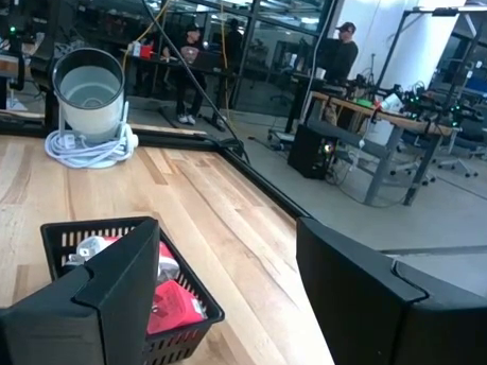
fingertip distance (the basket at (172,345)) ... 18.0cm
